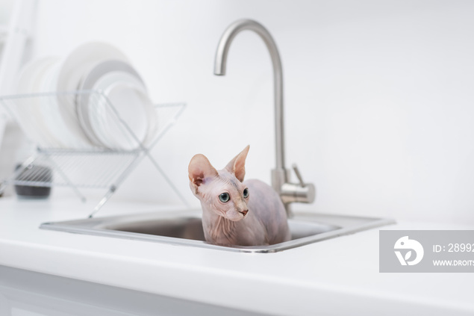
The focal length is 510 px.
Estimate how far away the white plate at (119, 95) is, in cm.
145.8
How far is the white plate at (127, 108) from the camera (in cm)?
146.6
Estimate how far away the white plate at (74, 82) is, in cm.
148.1
